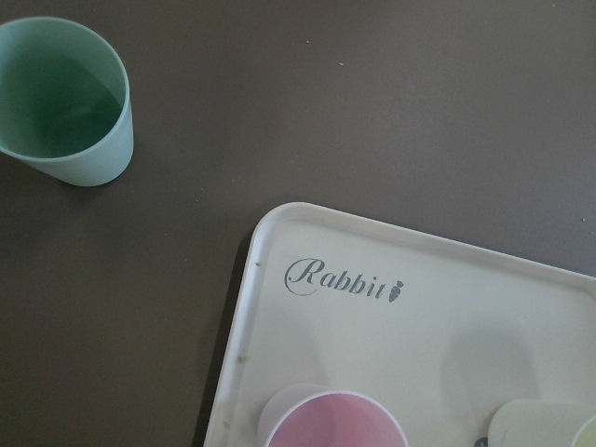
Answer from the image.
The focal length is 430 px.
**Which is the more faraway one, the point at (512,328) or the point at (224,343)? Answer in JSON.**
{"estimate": "point at (512,328)"}

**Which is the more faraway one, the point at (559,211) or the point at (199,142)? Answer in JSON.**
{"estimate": "point at (559,211)"}

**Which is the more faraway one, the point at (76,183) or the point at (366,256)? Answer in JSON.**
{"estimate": "point at (366,256)"}

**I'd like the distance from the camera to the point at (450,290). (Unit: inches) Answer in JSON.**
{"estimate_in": 12.9}

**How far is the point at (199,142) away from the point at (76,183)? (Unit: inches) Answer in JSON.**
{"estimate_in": 3.3}

